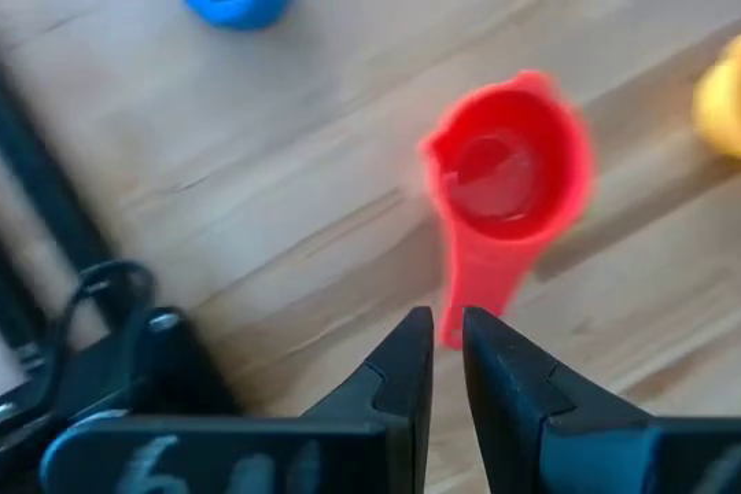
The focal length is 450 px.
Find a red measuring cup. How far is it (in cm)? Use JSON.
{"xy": [507, 148], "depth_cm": 27.1}
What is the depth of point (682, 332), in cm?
29.3
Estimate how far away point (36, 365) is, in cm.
25.3
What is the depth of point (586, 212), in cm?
28.6
